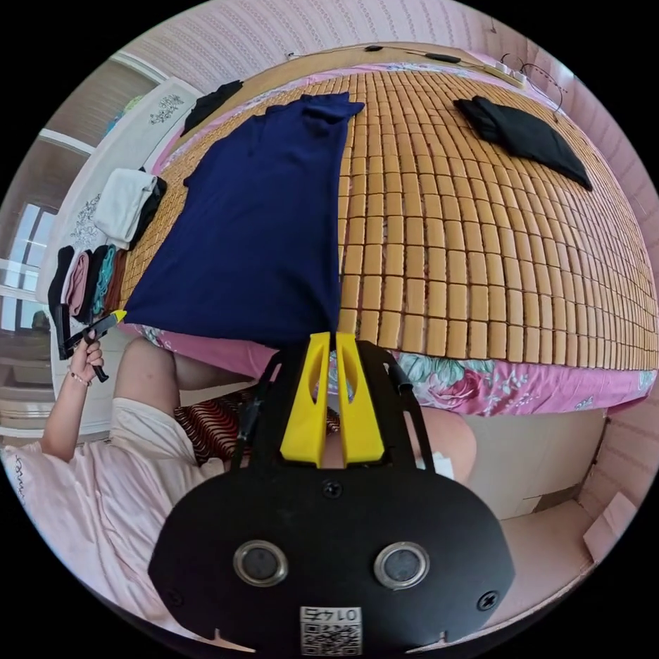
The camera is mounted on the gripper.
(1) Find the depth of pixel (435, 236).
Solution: 19 cm
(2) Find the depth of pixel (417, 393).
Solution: 20 cm
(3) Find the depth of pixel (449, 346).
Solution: 18 cm
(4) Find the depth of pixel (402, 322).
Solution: 20 cm
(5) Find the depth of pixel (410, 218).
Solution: 20 cm
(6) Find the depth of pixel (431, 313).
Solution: 19 cm
